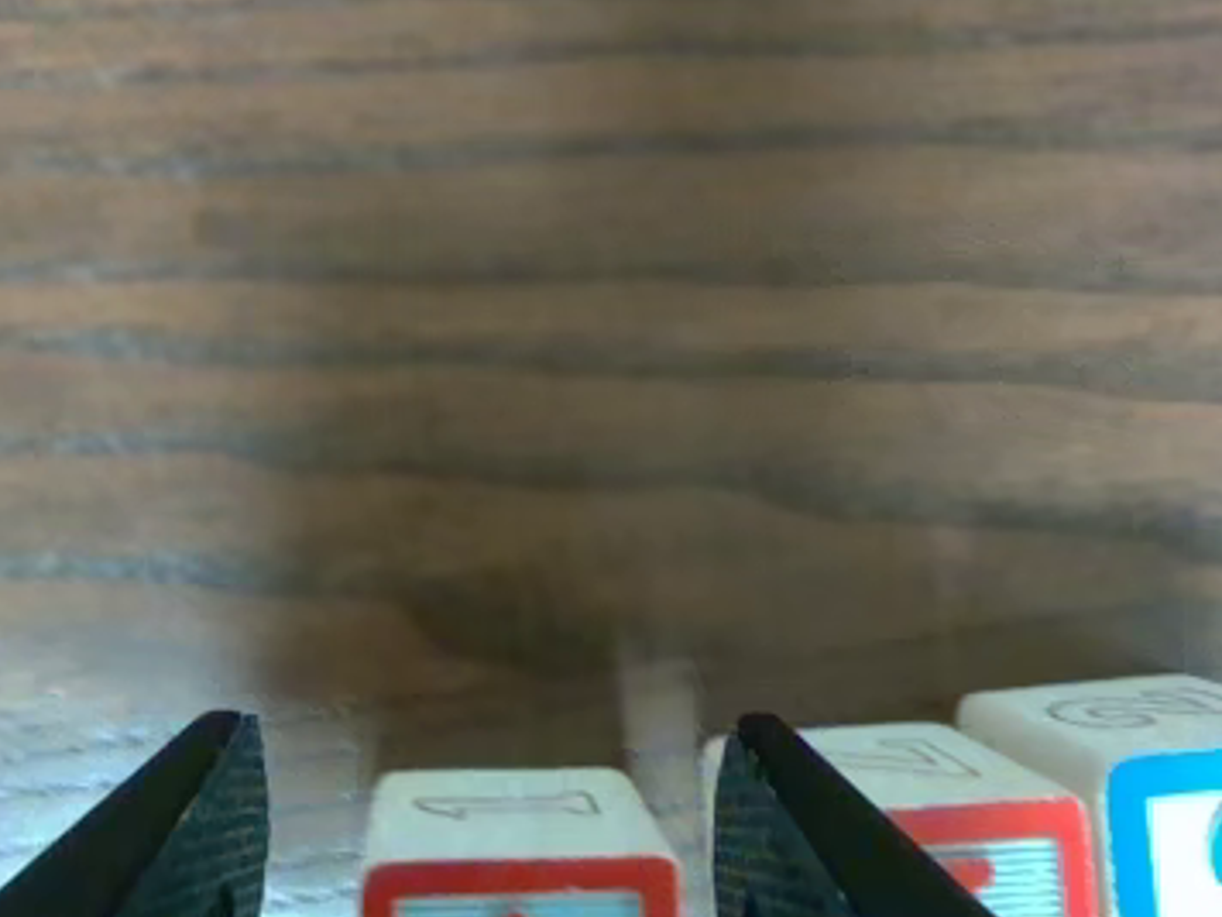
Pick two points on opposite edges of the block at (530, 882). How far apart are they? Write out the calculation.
True size: about 2.8 cm
Edge pixels: (365, 882), (677, 882)
Apparent size = 677 - 365 = 312 px
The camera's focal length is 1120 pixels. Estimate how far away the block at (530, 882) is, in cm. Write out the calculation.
Distance from the camera = focal length * true size / apparent size = 1120 * 2.8 / 312 = 10.1 cm
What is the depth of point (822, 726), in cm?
13.2
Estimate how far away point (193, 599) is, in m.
0.130
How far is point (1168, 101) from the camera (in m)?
0.141
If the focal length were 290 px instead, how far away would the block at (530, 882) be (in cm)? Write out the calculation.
Distance from the camera = focal length * true size / apparent size = 290 * 2.8 / 312 = 2.6 cm
